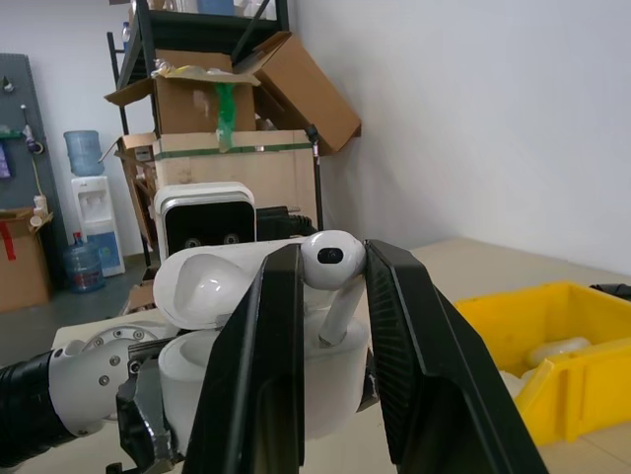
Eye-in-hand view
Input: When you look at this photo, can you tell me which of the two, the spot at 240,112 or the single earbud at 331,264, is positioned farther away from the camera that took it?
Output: The spot at 240,112
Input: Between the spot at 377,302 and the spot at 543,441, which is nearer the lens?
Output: The spot at 377,302
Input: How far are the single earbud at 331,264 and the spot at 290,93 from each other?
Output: 1.005 metres
